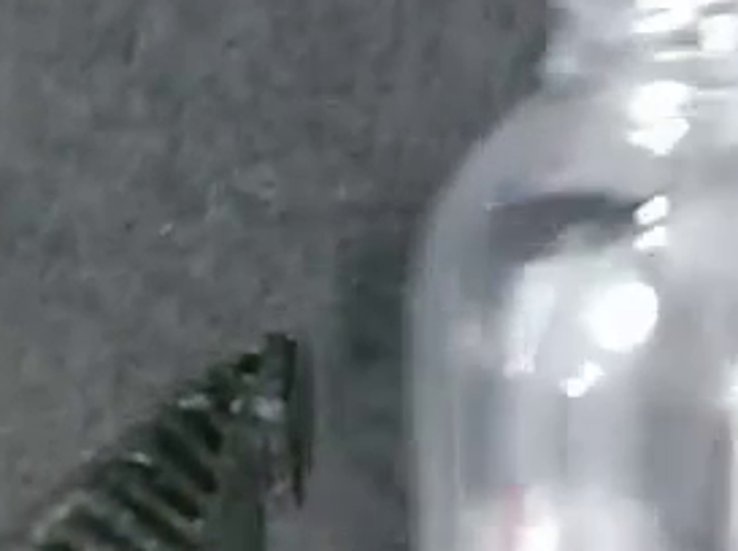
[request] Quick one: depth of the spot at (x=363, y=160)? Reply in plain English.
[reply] It's 11.9 cm away.
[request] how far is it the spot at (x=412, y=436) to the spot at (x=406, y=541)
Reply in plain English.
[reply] approx 1.5 cm
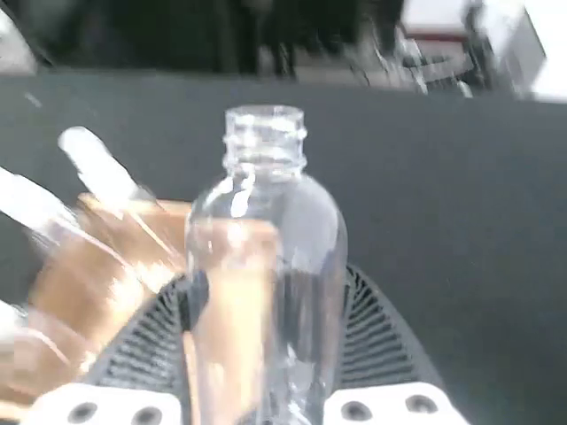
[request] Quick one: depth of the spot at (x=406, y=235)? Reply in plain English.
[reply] It's 32.7 cm away.
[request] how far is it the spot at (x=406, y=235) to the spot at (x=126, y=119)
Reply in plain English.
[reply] approx 31.1 cm
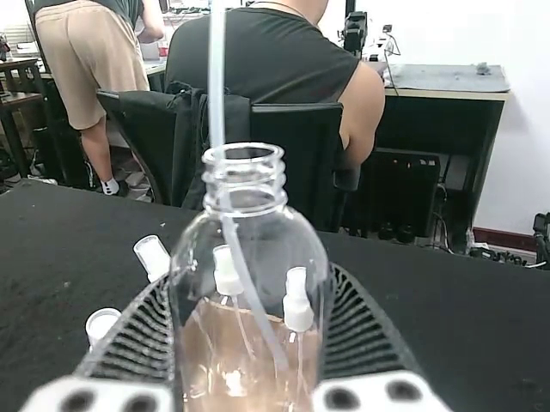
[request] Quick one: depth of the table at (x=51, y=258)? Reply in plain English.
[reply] It's 52.7 cm away.
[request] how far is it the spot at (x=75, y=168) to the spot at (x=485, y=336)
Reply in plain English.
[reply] approx 245.7 cm
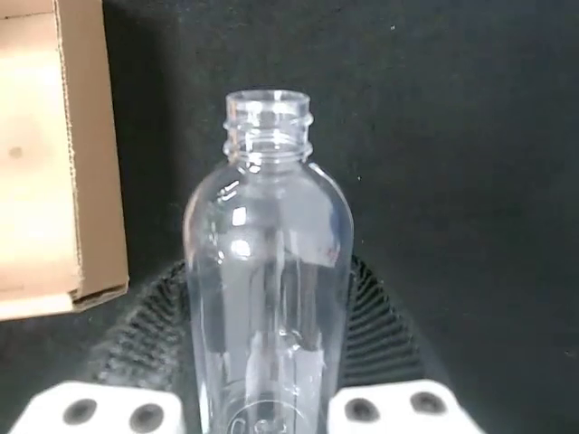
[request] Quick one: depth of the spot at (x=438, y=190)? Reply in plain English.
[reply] It's 20.0 cm away.
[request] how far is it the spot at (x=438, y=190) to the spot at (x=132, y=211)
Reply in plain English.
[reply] approx 15.2 cm
